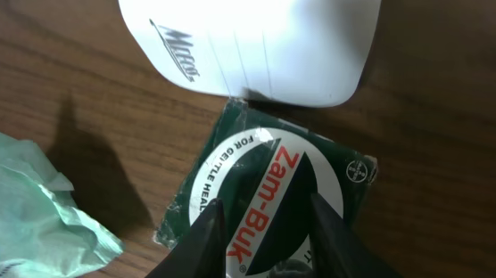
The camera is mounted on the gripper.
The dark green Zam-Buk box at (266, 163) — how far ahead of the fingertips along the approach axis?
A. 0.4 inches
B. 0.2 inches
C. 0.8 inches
C
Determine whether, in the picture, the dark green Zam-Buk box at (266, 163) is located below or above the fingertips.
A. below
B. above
B
